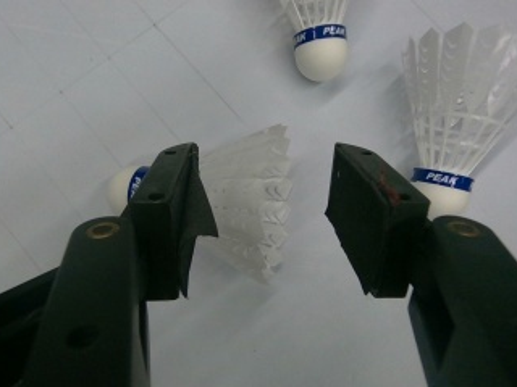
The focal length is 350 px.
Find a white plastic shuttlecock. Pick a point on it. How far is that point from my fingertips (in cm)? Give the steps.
Where the fingertips would meet: at (263, 178), depth ≈ 10.8 cm
White plastic shuttlecock: at (479, 73), depth ≈ 13.5 cm
Ahead = object depth − fingertip depth = 13.5 − 10.8 = 2.7 cm
Right of the fingertips ≈ 8.5 cm
Down from the fingertips ≈ -4.2 cm
Total distance = √(ahead² + right² + down²) = √(2.7² + 8.5² + (-4.2)²) = 9.9 cm
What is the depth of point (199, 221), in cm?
10.0
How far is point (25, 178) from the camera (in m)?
0.17
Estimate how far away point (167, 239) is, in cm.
8.1
